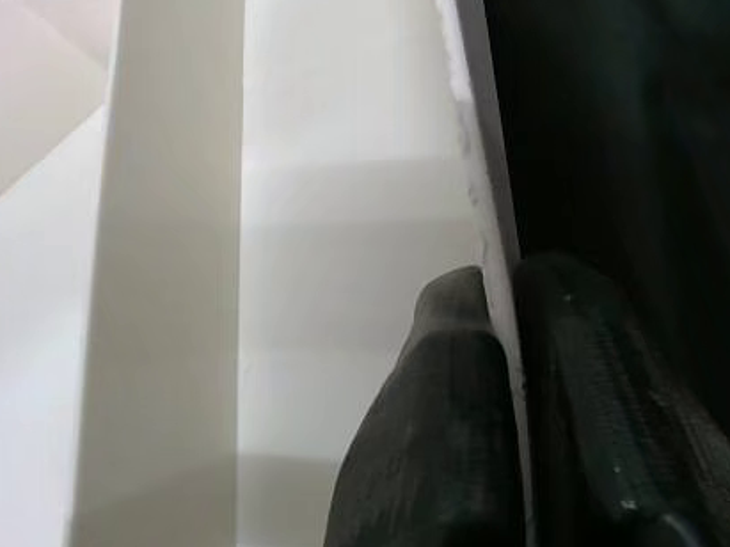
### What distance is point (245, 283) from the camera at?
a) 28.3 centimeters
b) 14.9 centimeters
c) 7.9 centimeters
b

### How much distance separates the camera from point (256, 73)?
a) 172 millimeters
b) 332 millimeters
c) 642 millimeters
a

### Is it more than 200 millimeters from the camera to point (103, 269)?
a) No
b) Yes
a

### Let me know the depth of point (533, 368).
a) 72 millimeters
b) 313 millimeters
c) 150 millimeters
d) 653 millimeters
a

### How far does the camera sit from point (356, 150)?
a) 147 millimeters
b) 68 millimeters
a

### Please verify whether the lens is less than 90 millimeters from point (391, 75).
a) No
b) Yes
a

